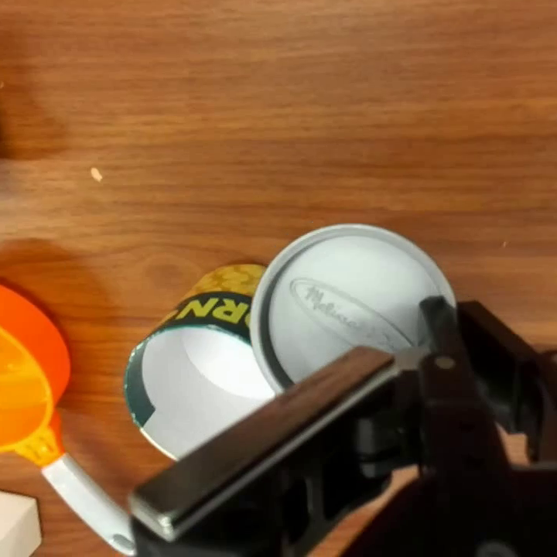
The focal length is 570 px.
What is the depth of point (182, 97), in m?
0.213
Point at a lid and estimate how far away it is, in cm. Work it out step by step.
Location: (347, 283)
Opposite edges: (250, 326), (436, 265)
Size in the image = √((436 − 250)² + (326 − 265)²) = 196 px
Actual size ≈ 6.1 cm
Depth = focal length × actual size / size in the image = 570 × 6.1 / 196 = 17.7 cm
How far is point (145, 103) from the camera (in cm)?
21.7
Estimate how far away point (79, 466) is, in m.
0.271
